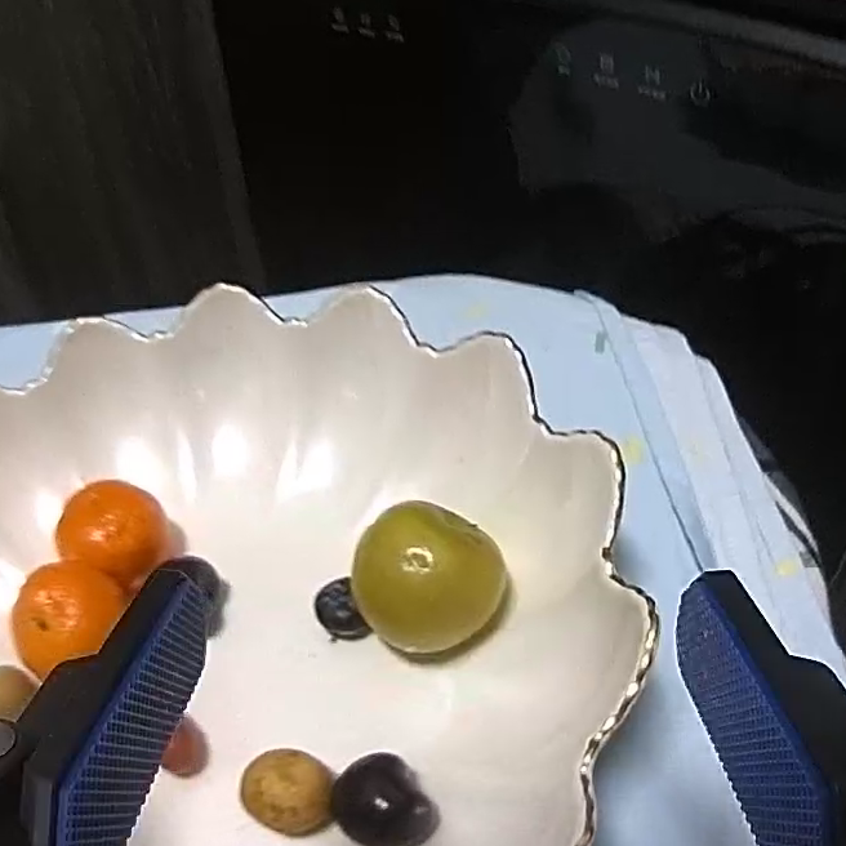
**Question:** If a spotlight crossed the photo starting at the right edge, would it light the microwave at column 712, row 99 before or after lighting the centre?
**Answer:** before

**Question:** If the photo were mistakenly rotated 180 degrees and then flipped left-to-right, which side of centre would the microwave at column 712, row 99 be on, left or right?
**Answer:** right

